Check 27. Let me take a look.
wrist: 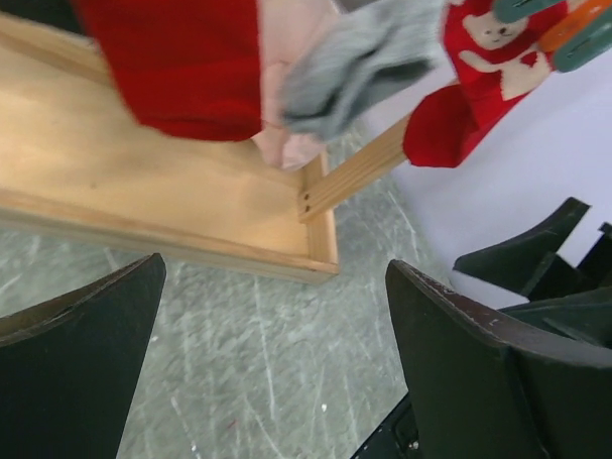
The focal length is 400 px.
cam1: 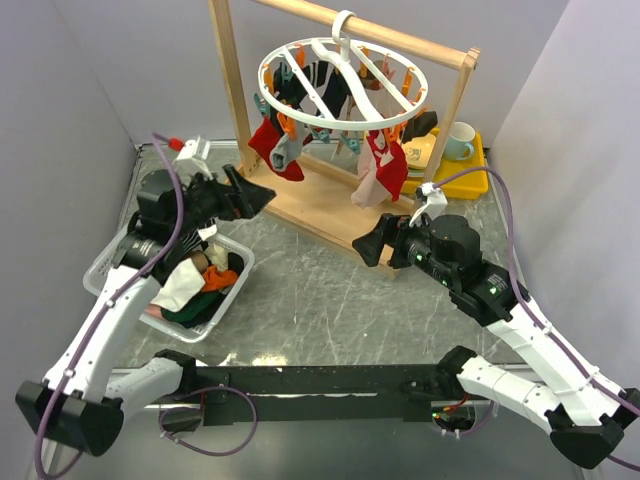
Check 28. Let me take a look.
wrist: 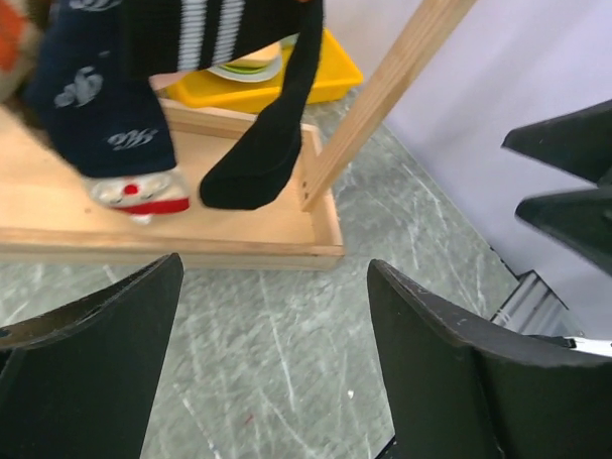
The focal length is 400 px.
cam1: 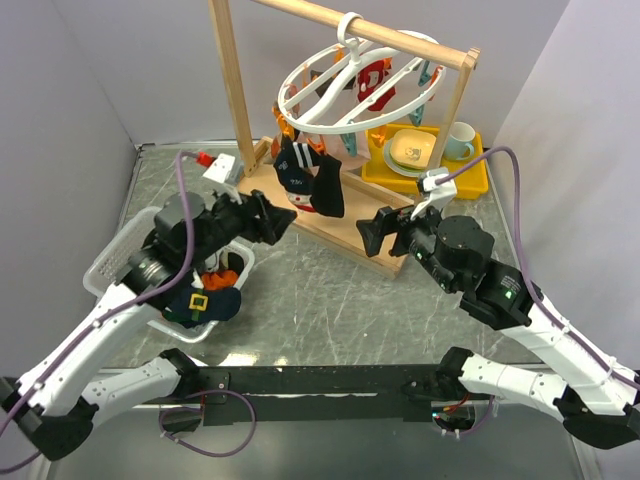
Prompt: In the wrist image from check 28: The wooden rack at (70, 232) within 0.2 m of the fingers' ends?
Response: no

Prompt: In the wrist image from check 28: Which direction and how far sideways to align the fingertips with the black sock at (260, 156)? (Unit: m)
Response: 0.013 m to the left, roughly.

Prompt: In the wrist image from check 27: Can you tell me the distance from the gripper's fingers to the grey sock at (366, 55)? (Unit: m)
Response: The grey sock at (366, 55) is 0.081 m away.

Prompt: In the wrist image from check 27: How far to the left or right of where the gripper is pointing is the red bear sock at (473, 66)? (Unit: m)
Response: 0.143 m to the right to line up with the red bear sock at (473, 66).

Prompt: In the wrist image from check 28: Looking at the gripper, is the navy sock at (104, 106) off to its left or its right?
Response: Left, that's it.

